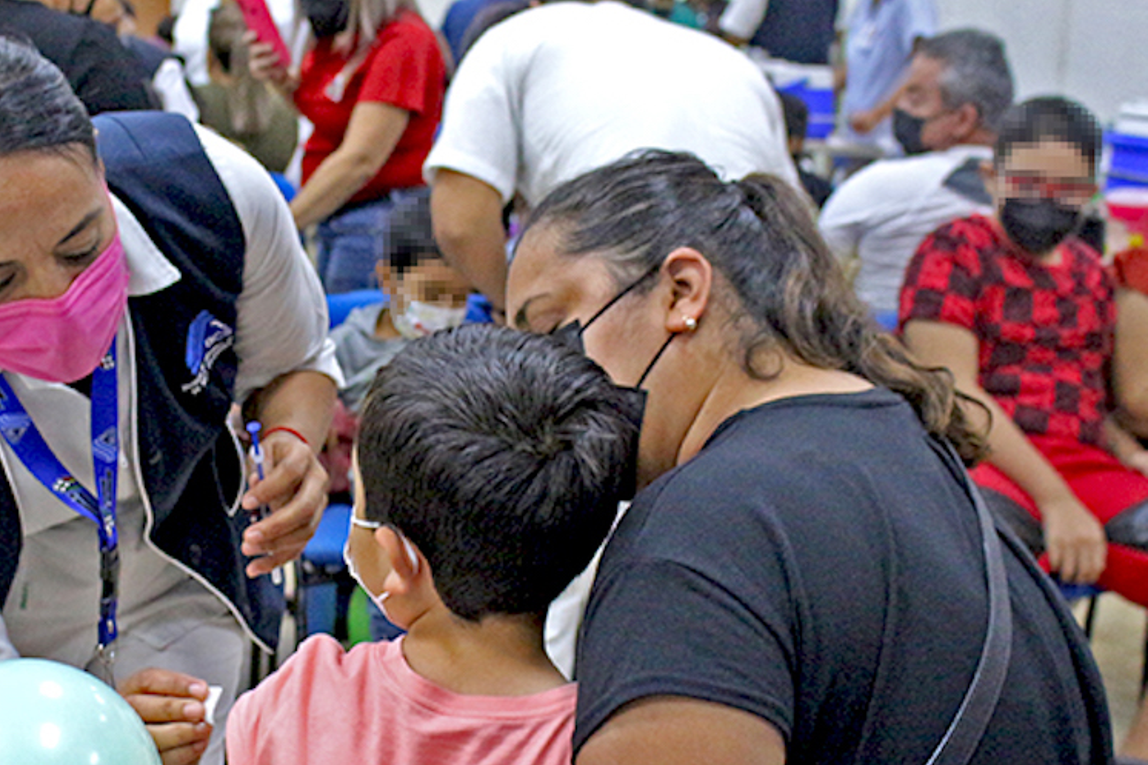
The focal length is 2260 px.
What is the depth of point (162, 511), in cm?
239.4
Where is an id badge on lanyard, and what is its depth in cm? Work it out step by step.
Position in the image: (68, 482)
Edge pixels: (2, 374), (111, 662)
Size in pixels = √((111 − 2)² + (662 − 374)²) = 308 px
Actual size ≈ 31.0 cm
Distance from the camera = focal length × actual size / size in pixels = 2260 × 31.0 / 308 = 227.5 cm
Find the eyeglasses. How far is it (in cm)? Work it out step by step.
Position in the image: (582, 325)
Edge pixels: (559, 340), (659, 268)
Size in pixels = √((659 − 559)² + (340 − 268)²) = 123 px
Actual size ≈ 10.6 cm
Distance from the camera = focal length × actual size / size in pixels = 2260 × 10.6 / 123 = 194.8 cm
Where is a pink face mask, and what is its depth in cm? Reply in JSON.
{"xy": [51, 322], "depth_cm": 214.9}
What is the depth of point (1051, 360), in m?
3.635
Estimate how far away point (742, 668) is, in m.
1.663
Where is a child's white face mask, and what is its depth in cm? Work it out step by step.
Position in the image: (353, 562)
Edge pixels: (363, 517), (383, 614)
Size in pixels = √((383 − 363)² + (614 − 517)²) = 99 px
Actual size ≈ 8.3 cm
Distance from the camera = focal length × actual size / size in pixels = 2260 × 8.3 / 99 = 189.5 cm
